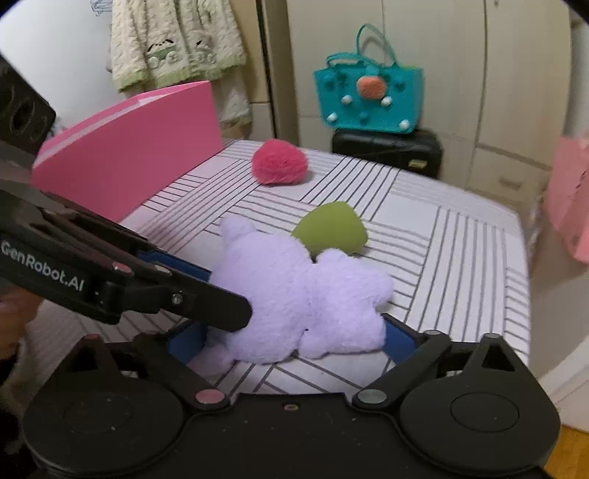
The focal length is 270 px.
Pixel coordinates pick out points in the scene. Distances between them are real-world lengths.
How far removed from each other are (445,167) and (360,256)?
91.8 centimetres

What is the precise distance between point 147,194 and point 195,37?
0.94m

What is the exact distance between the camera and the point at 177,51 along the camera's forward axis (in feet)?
2.43

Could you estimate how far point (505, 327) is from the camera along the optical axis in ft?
0.45

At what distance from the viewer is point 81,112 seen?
98.8cm

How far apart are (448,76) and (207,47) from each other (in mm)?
915

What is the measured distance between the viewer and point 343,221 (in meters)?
0.18

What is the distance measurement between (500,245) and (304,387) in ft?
0.68

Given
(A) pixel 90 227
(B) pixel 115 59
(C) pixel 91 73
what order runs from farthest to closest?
(C) pixel 91 73 → (B) pixel 115 59 → (A) pixel 90 227

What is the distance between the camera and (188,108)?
297 mm

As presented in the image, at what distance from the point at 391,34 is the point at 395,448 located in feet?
3.34

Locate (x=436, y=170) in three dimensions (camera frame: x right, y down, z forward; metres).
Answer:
(0.436, -0.253, 0.709)

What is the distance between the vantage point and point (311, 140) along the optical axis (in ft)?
3.46

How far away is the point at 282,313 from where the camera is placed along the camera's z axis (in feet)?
0.43

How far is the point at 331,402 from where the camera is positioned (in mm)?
56

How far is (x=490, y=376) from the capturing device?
2.04 inches

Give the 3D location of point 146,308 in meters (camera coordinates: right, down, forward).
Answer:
(-0.048, 0.018, 0.081)

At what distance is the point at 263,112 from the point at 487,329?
129.9 cm

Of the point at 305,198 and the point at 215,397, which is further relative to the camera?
the point at 305,198

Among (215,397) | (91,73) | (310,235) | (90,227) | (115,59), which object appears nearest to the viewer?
(215,397)

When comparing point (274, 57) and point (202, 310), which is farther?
point (274, 57)

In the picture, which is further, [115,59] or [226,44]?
[226,44]

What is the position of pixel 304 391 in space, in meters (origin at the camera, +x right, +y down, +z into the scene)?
(0.008, 0.070, 0.129)
